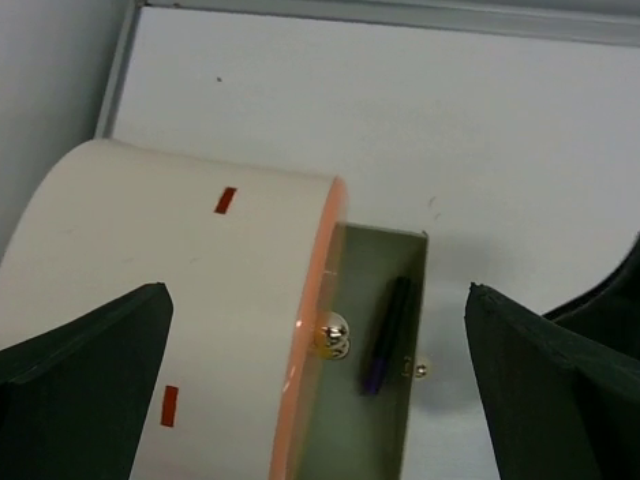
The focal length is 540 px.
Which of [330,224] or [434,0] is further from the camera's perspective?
[434,0]

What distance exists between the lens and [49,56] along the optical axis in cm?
61.0

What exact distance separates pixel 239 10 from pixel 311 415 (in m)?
0.476

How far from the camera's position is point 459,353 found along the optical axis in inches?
20.24

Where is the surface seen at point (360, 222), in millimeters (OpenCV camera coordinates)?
(43, -18, 553)

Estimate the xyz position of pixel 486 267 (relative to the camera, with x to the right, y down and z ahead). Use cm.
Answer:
(16.9, 2.8, 53.7)

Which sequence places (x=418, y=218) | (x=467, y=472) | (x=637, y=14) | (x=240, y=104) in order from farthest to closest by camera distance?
(x=637, y=14), (x=240, y=104), (x=418, y=218), (x=467, y=472)

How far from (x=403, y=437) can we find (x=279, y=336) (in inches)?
7.40

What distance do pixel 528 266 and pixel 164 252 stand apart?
38.7 centimetres

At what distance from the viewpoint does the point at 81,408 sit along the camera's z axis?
0.336 feet

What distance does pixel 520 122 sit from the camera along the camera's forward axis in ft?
1.912

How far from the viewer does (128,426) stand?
124 mm

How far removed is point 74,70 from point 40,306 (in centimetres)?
47.7

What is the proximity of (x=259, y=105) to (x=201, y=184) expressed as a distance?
30.3 centimetres

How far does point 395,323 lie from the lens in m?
0.432

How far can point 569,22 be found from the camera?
62.7 centimetres

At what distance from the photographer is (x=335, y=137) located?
1.904 ft

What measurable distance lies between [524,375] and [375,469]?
1.098ft

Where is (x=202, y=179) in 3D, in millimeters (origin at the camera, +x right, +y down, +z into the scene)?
(-69, -36, 316)

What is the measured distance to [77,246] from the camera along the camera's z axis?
289 mm

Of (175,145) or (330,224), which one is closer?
(330,224)

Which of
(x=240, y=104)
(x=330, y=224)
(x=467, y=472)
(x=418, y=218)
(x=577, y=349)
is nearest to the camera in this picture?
(x=577, y=349)

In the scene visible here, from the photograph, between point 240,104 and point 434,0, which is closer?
point 240,104
